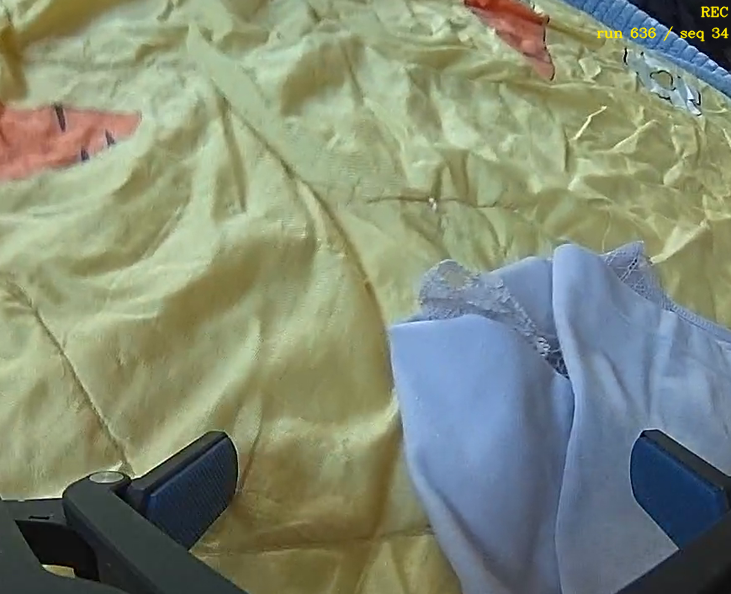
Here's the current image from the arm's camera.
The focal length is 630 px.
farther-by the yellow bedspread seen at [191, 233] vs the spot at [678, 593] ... 14.4 centimeters
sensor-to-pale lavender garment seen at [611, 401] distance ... 20.6 centimeters
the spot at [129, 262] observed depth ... 18.9 centimeters
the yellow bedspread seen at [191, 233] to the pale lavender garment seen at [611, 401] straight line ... 15.4 centimeters
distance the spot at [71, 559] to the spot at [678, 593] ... 8.6 centimeters
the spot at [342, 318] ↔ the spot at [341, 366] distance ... 1.8 centimeters
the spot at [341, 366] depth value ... 19.3 centimeters
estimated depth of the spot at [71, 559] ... 8.5 centimeters
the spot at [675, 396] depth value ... 22.3 centimeters
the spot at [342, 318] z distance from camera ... 20.4 centimeters
